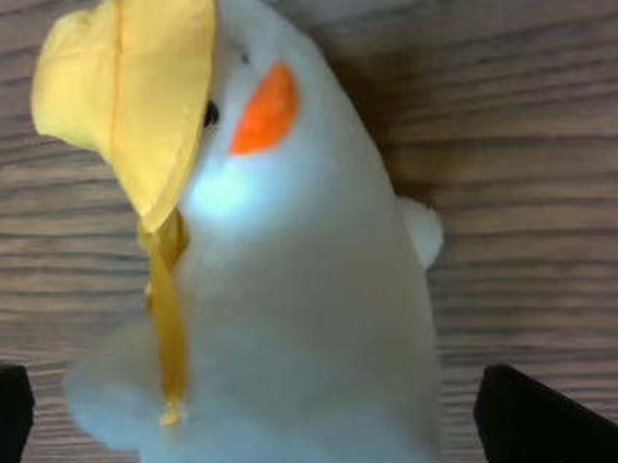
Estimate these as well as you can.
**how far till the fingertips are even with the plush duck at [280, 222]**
0.5 cm

